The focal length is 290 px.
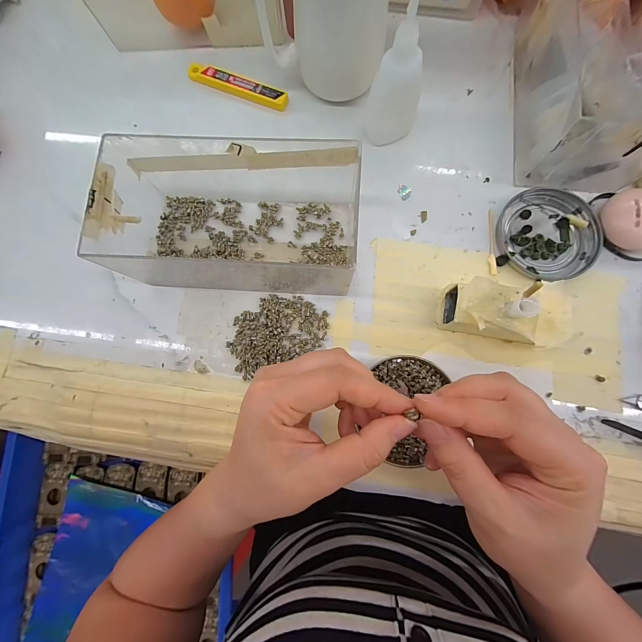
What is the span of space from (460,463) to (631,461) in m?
0.18

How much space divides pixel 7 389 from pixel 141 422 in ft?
0.41

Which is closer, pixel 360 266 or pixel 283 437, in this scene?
pixel 283 437

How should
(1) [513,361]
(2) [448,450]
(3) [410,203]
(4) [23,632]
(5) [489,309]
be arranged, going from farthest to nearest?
(4) [23,632], (3) [410,203], (1) [513,361], (5) [489,309], (2) [448,450]

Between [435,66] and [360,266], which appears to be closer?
[360,266]

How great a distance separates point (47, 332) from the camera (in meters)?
0.25

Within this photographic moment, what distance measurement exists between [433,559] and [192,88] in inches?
19.73

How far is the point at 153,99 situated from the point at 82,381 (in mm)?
277

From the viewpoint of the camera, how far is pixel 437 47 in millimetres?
280

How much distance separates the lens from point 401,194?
257mm

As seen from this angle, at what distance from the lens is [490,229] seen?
248 millimetres

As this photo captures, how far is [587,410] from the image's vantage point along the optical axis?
0.22 m

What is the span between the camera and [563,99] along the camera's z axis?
20.2cm

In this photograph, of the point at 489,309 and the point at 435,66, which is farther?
the point at 435,66

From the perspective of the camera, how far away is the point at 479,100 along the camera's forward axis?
0.27 metres

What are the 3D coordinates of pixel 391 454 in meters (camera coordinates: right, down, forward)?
(0.053, 0.100, 0.216)

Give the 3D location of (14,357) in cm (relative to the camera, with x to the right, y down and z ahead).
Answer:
(-26.3, 3.1, 24.8)

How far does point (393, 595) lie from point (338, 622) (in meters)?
0.05

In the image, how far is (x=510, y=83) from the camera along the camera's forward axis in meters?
0.27

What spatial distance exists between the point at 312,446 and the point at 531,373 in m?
0.19

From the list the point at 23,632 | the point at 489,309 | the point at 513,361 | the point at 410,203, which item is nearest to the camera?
the point at 489,309

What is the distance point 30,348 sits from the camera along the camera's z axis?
248 millimetres

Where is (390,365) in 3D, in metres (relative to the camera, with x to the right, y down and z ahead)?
(0.054, 0.034, 0.222)
